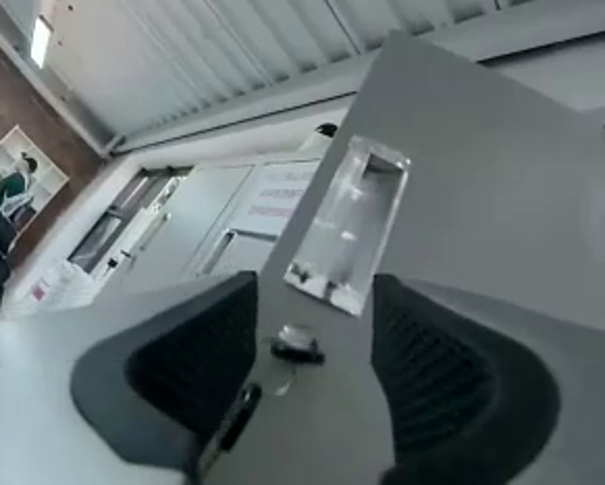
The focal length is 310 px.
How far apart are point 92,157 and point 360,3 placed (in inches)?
183.35

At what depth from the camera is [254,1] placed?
4.328 feet

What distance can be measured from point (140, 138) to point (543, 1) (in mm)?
4151

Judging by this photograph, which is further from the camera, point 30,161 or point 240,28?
point 30,161

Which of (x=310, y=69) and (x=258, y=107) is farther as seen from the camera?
(x=258, y=107)

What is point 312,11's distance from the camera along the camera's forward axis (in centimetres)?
125.4

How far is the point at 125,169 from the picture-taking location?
3859 mm

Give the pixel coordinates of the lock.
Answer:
(287, 344)

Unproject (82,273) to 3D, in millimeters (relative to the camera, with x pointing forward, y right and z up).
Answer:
(1644, -1210, -249)

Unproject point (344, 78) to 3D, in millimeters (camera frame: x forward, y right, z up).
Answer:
(1372, 205, 785)

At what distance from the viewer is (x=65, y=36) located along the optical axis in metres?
2.521

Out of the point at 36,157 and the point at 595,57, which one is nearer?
the point at 595,57

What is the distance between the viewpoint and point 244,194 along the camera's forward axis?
580 mm

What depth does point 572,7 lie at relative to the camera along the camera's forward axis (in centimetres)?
66.3

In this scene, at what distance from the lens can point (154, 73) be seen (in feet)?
7.769

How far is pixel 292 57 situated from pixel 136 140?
2980 millimetres

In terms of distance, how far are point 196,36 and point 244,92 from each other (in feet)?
1.744

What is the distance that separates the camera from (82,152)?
4090mm
